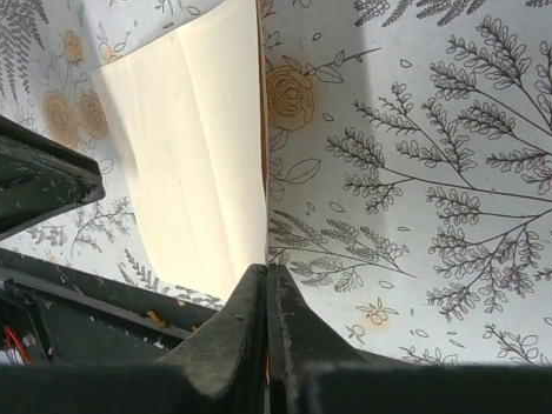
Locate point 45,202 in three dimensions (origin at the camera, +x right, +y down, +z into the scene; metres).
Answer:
(-0.117, -0.002, 0.255)

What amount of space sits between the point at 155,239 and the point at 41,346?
270mm

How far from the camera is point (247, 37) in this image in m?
0.203

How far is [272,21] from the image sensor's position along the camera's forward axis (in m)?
0.196

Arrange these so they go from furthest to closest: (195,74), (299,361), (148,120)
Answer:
1. (148,120)
2. (195,74)
3. (299,361)

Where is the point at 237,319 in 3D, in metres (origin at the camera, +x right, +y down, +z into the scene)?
(-0.008, 0.022, 0.097)

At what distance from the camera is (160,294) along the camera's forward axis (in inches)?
13.02

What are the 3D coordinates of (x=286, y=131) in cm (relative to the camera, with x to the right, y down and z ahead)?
(0.4, -3.1, 21.0)

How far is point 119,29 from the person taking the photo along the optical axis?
255 mm

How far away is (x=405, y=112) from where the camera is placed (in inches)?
6.87

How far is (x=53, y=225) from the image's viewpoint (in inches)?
15.26

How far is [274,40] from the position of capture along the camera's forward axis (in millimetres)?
198

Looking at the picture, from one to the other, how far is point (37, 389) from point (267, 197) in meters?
0.198

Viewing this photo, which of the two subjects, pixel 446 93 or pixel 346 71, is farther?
pixel 346 71

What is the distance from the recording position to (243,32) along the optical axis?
0.204 m

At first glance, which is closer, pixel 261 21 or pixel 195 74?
pixel 261 21

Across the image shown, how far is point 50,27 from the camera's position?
295mm

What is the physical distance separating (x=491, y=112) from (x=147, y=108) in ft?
0.560

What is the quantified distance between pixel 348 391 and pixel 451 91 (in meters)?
0.148

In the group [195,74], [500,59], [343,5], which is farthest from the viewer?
[195,74]

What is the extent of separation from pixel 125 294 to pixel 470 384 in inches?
14.22

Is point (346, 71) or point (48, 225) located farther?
point (48, 225)
